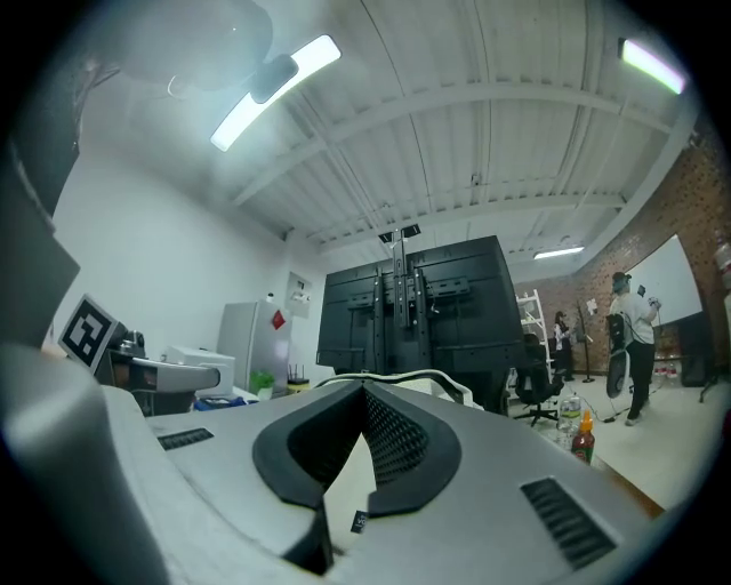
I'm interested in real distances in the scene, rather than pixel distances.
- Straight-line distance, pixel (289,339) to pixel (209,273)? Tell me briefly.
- Taking depth into account, pixel (289,339) and pixel (209,273) are 1.16m apart.
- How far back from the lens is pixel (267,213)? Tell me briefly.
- The camera sees pixel (267,213) at a depth of 2.24m.
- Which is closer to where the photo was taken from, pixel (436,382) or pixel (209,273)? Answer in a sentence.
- Pixel (436,382) and pixel (209,273) differ in depth, and the closer of them is pixel (436,382).
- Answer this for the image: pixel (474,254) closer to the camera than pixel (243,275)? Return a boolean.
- True
